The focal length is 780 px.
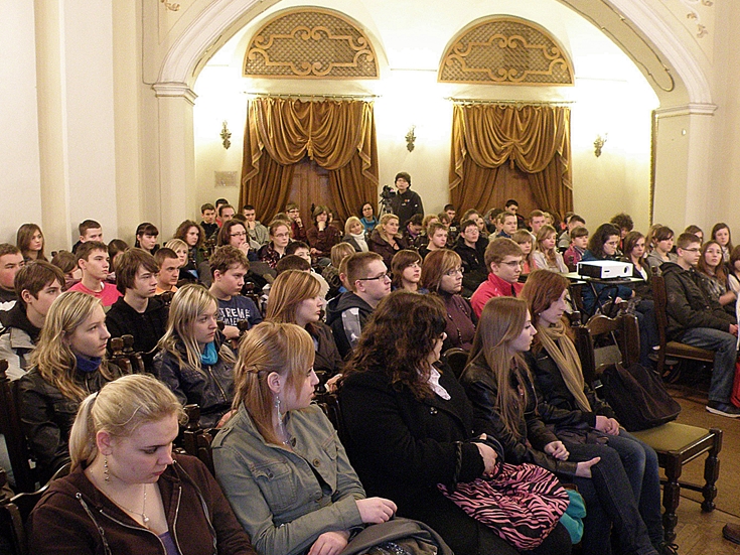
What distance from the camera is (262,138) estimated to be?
11.7m

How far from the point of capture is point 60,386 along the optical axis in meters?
2.48

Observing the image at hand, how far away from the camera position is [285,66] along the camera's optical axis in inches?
464

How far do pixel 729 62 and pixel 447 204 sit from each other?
15.8 ft

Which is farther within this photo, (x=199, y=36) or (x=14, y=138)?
(x=199, y=36)

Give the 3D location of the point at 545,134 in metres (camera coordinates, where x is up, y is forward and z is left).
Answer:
(2.28, 12.36, -2.80)

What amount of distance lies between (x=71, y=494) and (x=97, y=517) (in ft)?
0.24

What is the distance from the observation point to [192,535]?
6.04 feet

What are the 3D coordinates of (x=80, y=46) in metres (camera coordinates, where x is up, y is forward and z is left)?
(1.84, 6.43, 2.30)

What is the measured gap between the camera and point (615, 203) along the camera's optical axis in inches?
503

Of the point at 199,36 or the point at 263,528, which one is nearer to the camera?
the point at 263,528

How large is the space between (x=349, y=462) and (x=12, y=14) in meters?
4.95

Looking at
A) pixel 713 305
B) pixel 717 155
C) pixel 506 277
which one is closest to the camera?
pixel 506 277

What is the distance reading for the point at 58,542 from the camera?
65.2 inches

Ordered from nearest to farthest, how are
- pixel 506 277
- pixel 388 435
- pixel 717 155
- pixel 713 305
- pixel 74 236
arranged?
pixel 388 435
pixel 506 277
pixel 713 305
pixel 74 236
pixel 717 155

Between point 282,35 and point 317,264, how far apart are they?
5889mm

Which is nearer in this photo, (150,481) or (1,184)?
(150,481)

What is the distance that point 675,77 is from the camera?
7.98m

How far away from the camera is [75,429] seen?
1.79 m

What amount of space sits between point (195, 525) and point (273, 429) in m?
0.36

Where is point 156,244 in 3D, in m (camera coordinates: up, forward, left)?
(0.28, 6.85, 1.82)

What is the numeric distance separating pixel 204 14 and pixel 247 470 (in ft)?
19.7

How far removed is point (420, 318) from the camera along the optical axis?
2.42 meters
